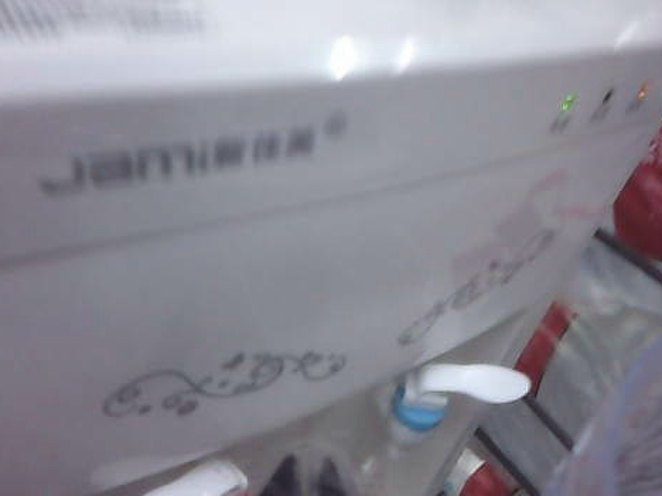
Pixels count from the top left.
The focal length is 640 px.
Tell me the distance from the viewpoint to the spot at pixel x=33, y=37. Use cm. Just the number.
12.6
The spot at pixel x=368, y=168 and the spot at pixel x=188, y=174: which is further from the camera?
spot at pixel x=368, y=168
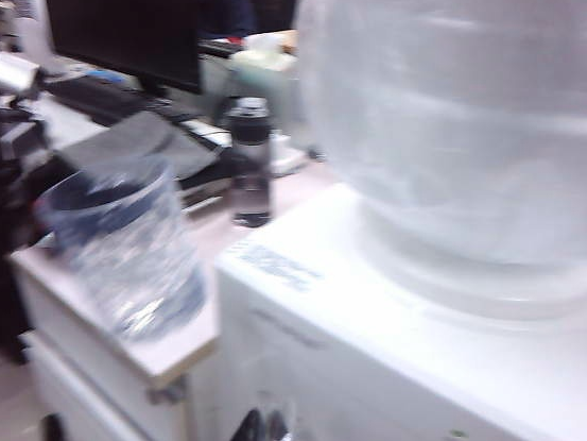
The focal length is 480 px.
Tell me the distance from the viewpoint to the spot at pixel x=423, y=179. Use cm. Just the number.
26.1
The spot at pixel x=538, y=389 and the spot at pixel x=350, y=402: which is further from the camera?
spot at pixel x=350, y=402
